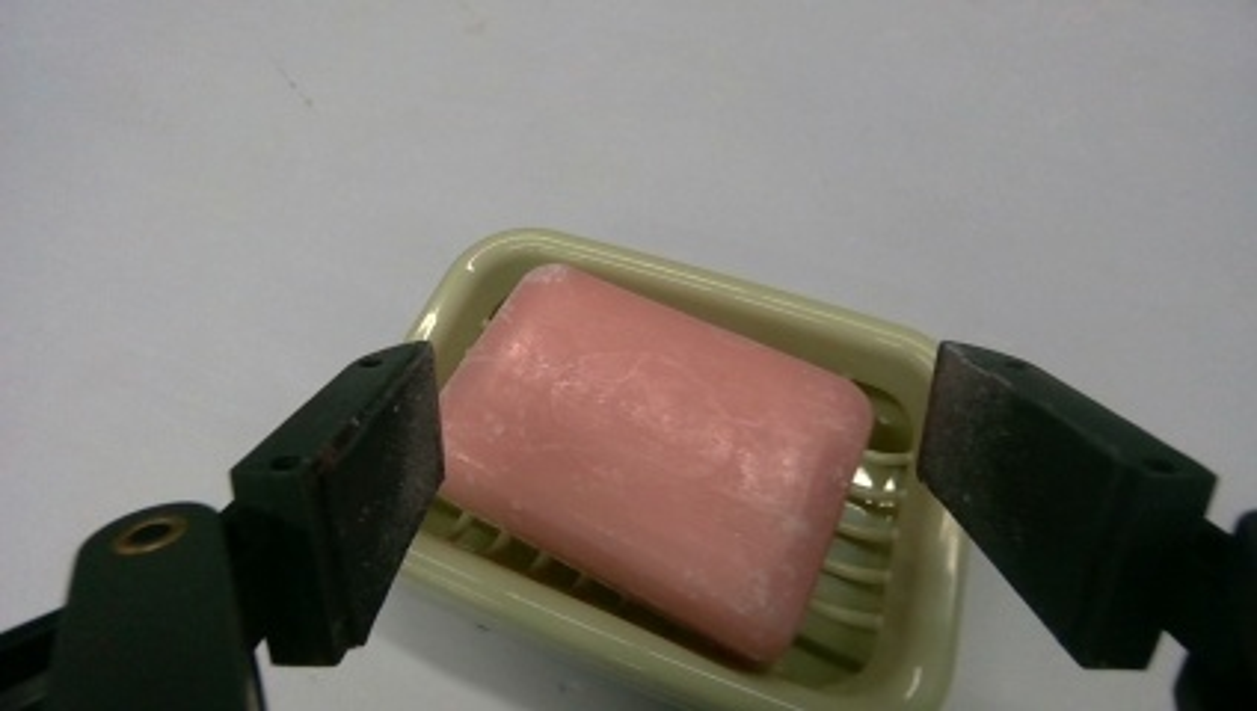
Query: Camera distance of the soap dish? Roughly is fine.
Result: 11 centimeters
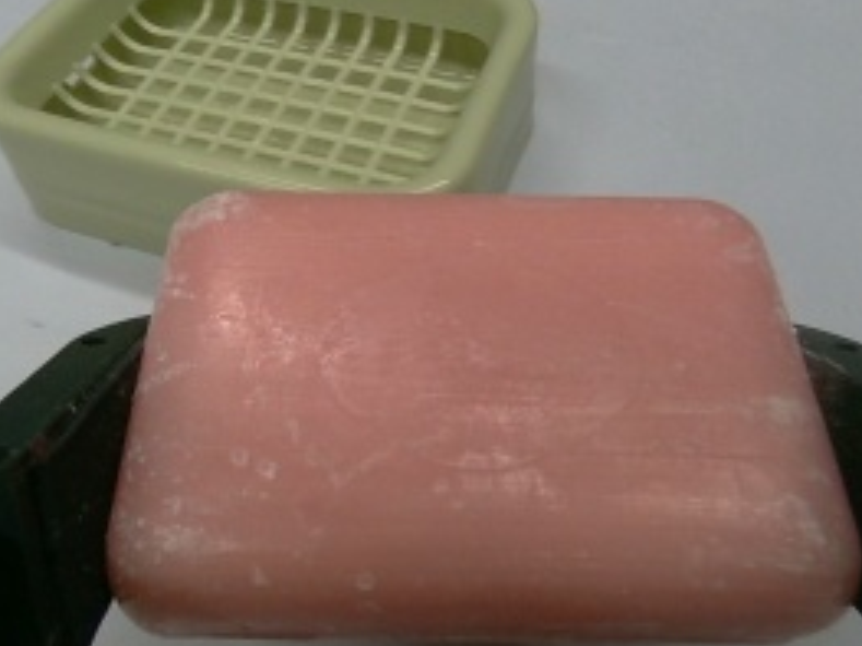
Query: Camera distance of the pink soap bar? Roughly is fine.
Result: 7 centimeters
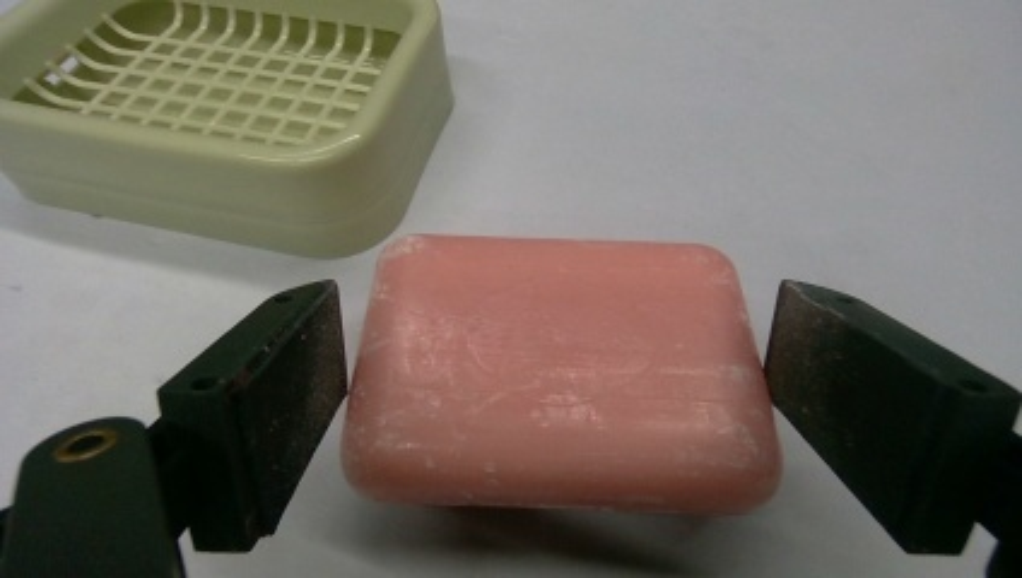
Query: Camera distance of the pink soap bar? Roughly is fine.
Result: 8 centimeters
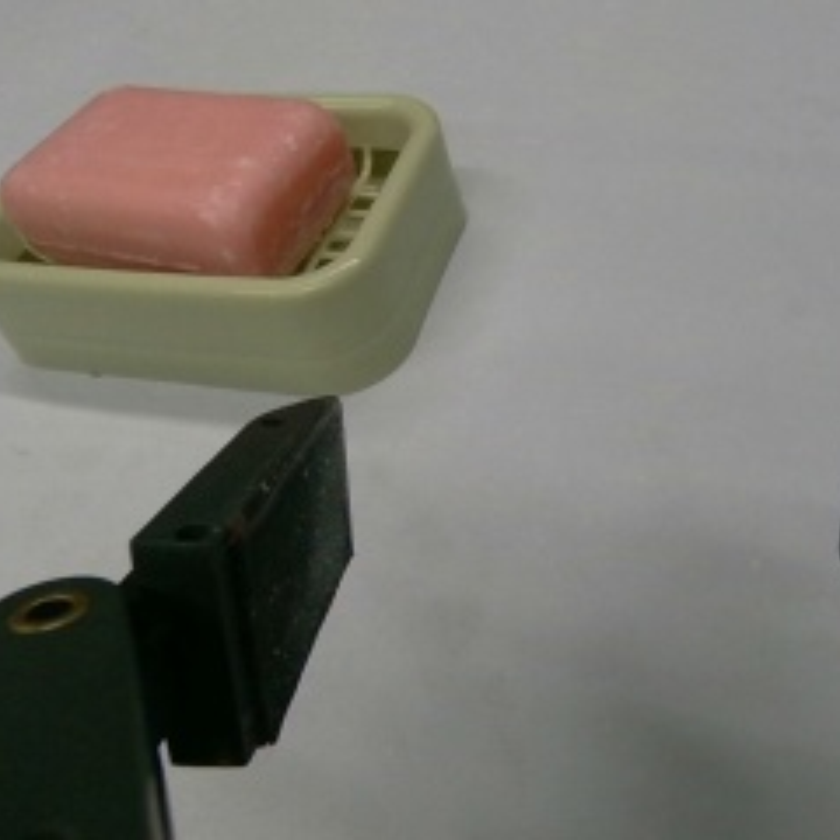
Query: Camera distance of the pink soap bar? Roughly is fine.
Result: 18 centimeters
